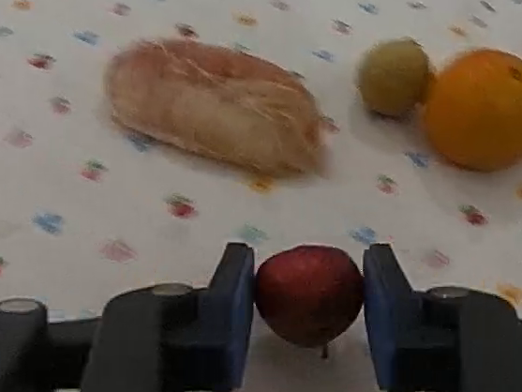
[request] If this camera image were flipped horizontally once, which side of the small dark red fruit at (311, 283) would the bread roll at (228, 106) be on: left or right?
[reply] right
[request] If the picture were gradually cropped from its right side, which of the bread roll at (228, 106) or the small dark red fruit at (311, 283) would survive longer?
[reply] the bread roll
